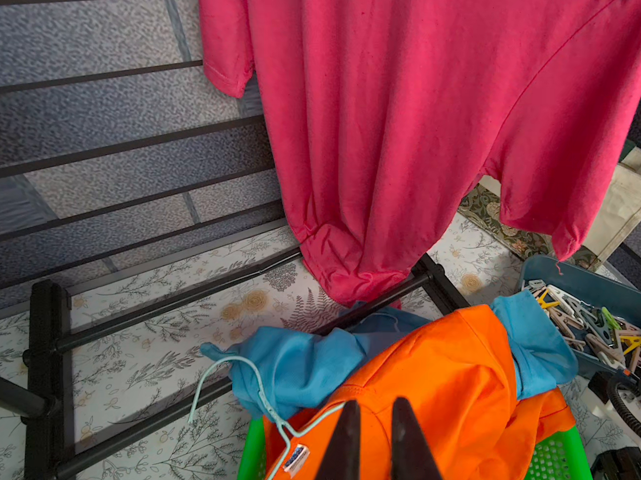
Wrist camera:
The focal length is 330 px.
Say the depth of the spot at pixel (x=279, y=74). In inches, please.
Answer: 16.2 in
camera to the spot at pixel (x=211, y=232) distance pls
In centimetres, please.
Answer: 67.6 cm
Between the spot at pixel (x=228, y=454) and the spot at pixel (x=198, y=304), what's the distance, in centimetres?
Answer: 21.9 cm
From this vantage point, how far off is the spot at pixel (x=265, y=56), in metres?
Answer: 0.398 m
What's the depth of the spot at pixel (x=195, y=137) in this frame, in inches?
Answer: 21.4 in
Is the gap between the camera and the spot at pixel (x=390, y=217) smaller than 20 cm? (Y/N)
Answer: N
